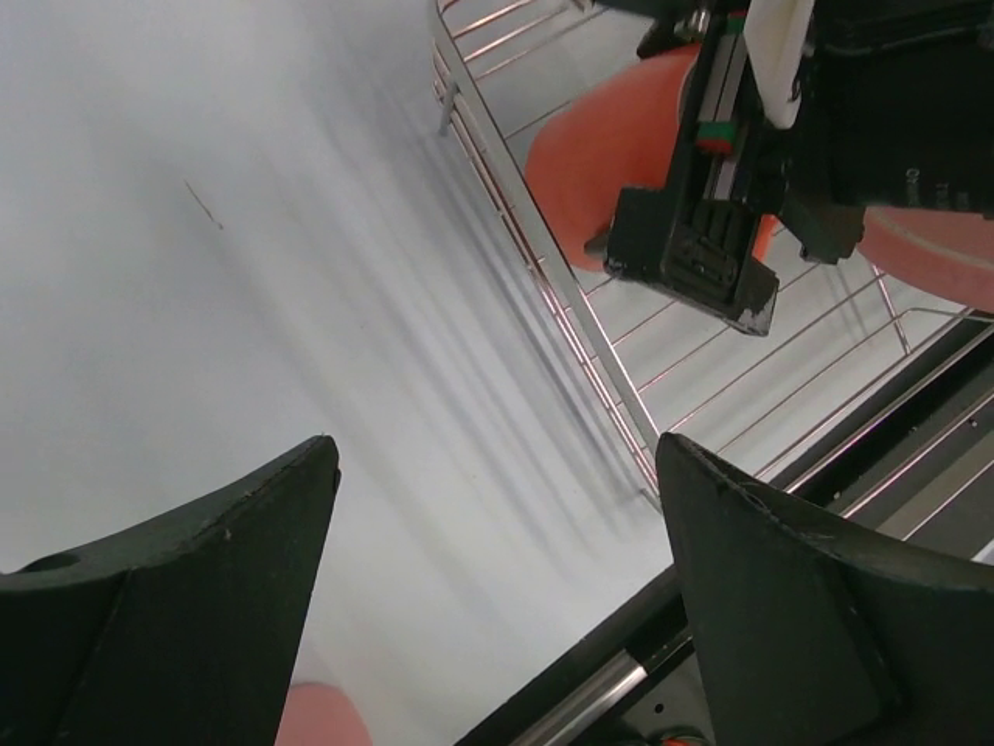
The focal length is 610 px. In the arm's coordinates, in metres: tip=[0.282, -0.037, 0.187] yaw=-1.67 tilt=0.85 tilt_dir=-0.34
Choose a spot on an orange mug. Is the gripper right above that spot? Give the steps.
Orange mug: at (614, 148)
Where the gripper would land: (411, 391)
Offset right in the image ≈ 0.071 m
Offset up in the image ≈ 0.103 m
Image right, in the arm's axes = (cos(yaw), sin(yaw)) = (cos(-1.67), sin(-1.67)) = (-0.099, -0.995)
Image up, in the arm's axes = (-sin(yaw), cos(yaw)) = (0.995, -0.099)
Move = offset right · image right + offset up · image up = 0.071 · (-0.099, -0.995) + 0.103 · (0.995, -0.099) = (0.095, -0.081) m
New position = tip + move = (0.282, -0.037) + (0.095, -0.081) = (0.377, -0.118) m
Distance to move = √(0.095² + (-0.081)²) = 0.125 m
Lined up (within 0.02 m)? 0.125 ≥ 0.02, so no
